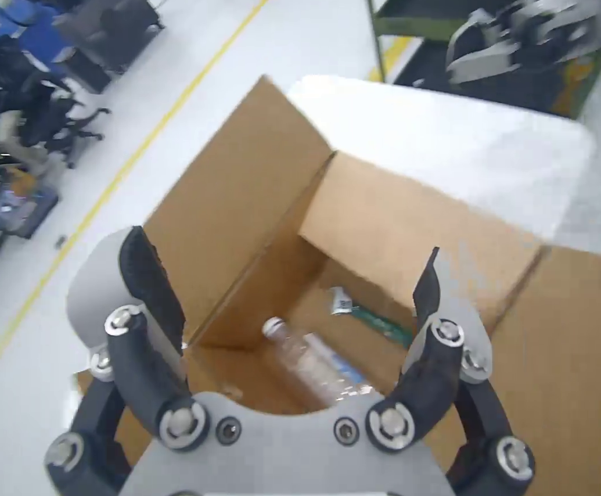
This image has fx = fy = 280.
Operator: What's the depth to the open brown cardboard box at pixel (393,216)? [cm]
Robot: Maybe 28.9 cm.
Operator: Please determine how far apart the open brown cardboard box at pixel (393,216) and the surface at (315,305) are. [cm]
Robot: Estimated: 21.5 cm.
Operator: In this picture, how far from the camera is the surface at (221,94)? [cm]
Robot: About 190.8 cm.
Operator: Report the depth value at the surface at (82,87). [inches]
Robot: Roughly 111.3 in.
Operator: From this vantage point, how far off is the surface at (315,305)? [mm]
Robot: 449 mm.
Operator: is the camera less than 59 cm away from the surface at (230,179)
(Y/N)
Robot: Y
